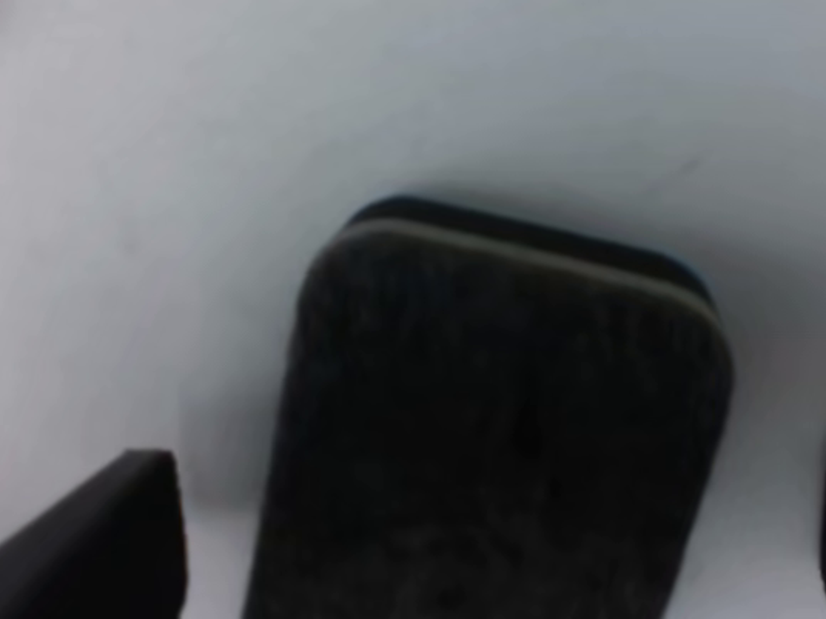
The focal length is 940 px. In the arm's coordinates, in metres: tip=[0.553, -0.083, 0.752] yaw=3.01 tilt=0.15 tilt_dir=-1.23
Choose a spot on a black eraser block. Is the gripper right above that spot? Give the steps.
Black eraser block: at (498, 418)
Going straight down, the gripper lands at: (498, 486)
Offset right in the image ≈ 0.000 m
Offset up in the image ≈ 0.012 m
Image right, in the arm's axes = (cos(yaw), sin(yaw)) = (cos(3.01), sin(3.01)) = (-0.991, 0.131)
Image up, in the arm's axes = (-sin(yaw), cos(yaw)) = (-0.131, -0.991)
Move = offset right × image right + offset up × image up = 0.000 × (-0.991, 0.131) + 0.012 × (-0.131, -0.991) = (-0.002, -0.012) m
Goal = tip + move = (0.553, -0.083) + (-0.002, -0.012) = (0.551, -0.095) m
Distance to move = √((-0.002)² + (-0.012)²) = 0.012 m
Lined up (within 0.02 m)? 0.012 < 0.02, so yes
